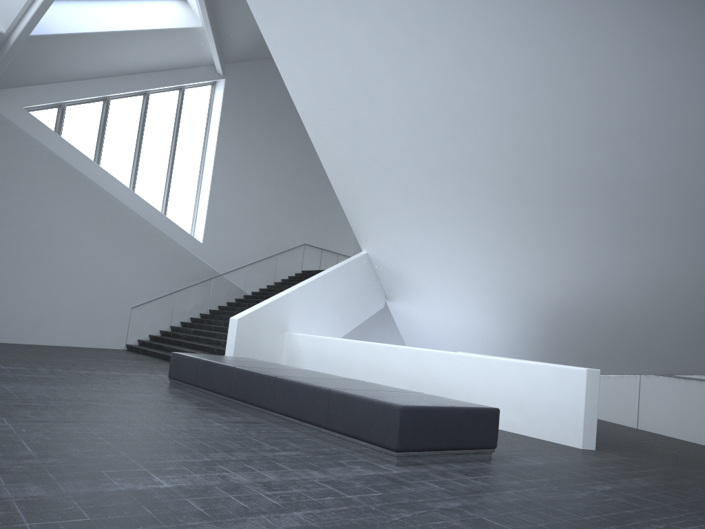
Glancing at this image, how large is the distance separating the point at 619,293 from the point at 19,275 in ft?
47.1

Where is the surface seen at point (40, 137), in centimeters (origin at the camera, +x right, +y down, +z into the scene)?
(-832, -339, 1630)

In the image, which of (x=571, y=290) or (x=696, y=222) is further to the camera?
(x=571, y=290)

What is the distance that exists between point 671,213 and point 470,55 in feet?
12.3

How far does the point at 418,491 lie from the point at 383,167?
9935 millimetres

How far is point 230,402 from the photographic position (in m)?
8.49

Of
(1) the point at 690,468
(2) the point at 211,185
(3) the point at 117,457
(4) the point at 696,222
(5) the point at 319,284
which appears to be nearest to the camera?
(3) the point at 117,457

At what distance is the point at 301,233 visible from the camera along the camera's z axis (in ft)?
81.3

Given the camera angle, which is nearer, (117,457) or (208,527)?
(208,527)

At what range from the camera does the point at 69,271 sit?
17.0 meters

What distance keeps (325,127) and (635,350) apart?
8.39m

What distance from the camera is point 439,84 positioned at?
10.5 m

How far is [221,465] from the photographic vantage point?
16.5ft

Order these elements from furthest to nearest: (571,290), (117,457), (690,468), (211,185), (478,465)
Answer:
(211,185), (571,290), (690,468), (478,465), (117,457)

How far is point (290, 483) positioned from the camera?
184 inches

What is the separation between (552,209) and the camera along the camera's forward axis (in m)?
10.5

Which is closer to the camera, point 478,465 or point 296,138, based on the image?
point 478,465

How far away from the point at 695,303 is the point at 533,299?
12.7 feet

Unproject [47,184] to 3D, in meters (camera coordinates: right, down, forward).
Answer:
(-8.23, -2.15, 16.48)

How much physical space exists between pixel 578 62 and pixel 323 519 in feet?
22.2

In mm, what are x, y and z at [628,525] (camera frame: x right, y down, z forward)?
(2069, 1956, 4582)

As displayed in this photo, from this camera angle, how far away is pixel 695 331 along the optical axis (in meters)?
10.0

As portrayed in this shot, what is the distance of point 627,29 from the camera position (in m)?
7.23
